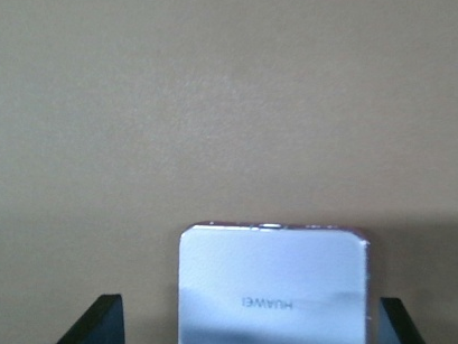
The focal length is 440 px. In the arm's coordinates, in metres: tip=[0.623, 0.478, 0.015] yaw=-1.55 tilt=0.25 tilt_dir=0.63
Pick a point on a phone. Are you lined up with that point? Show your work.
Phone: pixel (272, 329)
Going straight down, the gripper lands at: (255, 308)
Error right in the image ≈ 0.006 m
Error up in the image ≈ -0.008 m
Image right, in the arm's axes = (cos(yaw), sin(yaw)) = (cos(-1.55), sin(-1.55)) = (0.021, -1.000)
Image up, in the arm's axes = (-sin(yaw), cos(yaw)) = (1.000, 0.021)
Move = error right × image right + error up × image up = 0.006 × (0.021, -1.000) + (-0.008) × (1.000, 0.021) = (-0.008, -0.006) m
Goal = tip + move = (0.623, 0.478) + (-0.008, -0.006) = (0.615, 0.472) m
Distance to move = √((-0.008)² + (-0.006)²) = 0.010 m
Lined up (within 0.02 m)? 0.010 < 0.02, so yes
